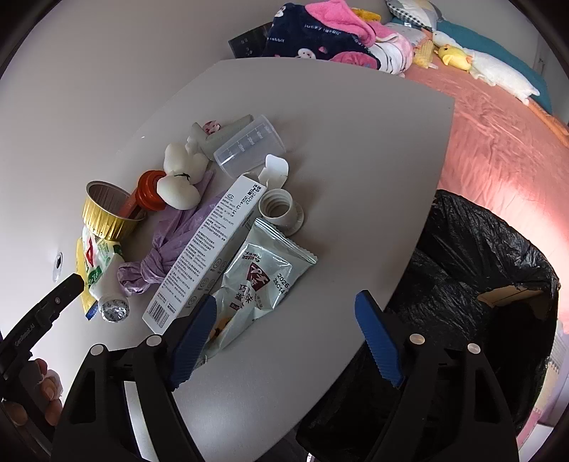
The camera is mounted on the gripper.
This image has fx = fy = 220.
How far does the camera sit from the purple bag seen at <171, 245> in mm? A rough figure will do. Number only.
170

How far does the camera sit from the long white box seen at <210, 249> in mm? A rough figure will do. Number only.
145

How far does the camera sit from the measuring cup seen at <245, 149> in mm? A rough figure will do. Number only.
172

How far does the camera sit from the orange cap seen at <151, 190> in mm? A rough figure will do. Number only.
178

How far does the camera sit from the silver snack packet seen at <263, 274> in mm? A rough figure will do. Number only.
146

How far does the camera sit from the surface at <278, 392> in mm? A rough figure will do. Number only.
124

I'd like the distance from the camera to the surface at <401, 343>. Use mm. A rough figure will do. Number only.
66

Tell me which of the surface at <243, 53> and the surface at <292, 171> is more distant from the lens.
surface at <243, 53>

